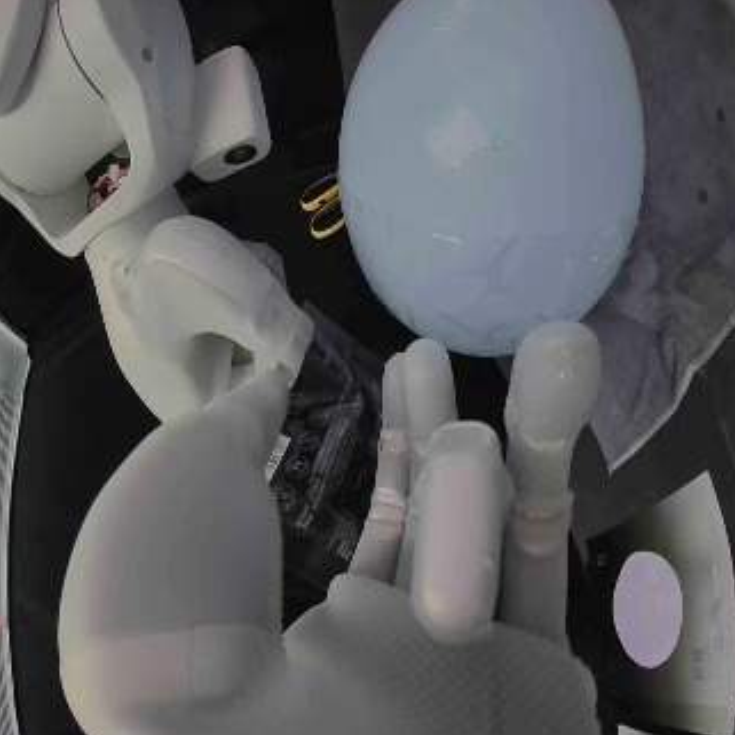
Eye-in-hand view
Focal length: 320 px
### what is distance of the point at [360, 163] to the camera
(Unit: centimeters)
about 14.1 cm

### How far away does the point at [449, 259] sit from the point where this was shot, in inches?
about 5.3 in

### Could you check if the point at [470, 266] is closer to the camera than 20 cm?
yes

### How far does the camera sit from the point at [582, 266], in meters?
about 0.123 m

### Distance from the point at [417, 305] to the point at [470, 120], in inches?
about 2.9 in

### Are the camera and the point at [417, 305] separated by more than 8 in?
no

